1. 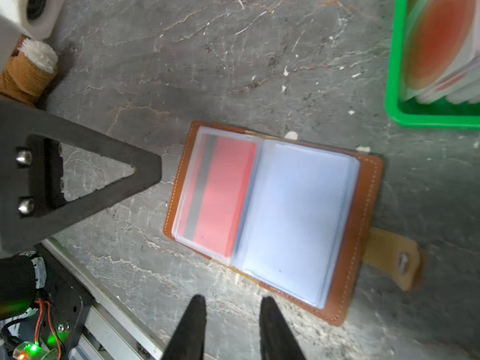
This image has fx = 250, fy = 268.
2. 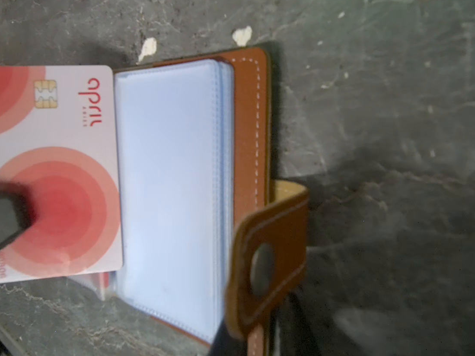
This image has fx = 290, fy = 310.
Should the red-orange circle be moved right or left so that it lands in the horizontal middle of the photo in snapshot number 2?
right
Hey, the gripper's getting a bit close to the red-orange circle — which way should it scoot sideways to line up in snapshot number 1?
right
